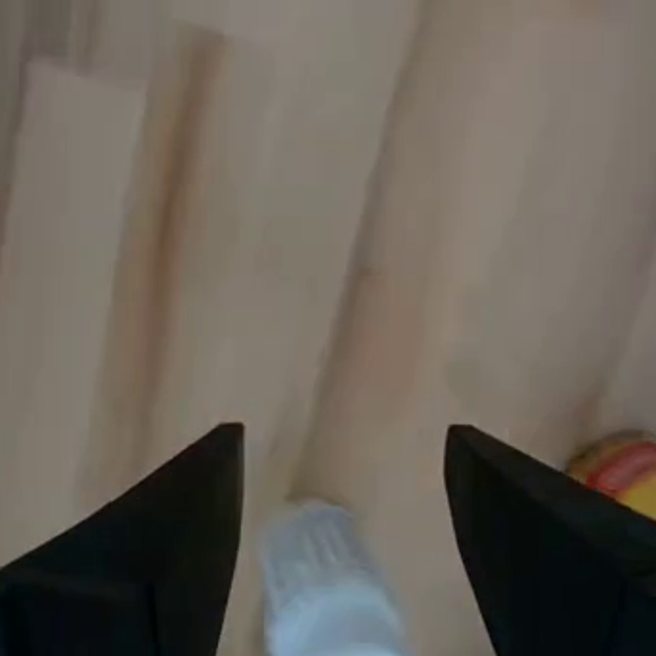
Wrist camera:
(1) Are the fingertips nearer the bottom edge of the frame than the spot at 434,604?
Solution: No
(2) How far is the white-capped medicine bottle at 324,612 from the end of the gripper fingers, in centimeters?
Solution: About 13 cm
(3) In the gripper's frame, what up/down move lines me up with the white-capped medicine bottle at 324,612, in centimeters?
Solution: 10 cm down
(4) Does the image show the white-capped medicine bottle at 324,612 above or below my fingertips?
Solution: Below
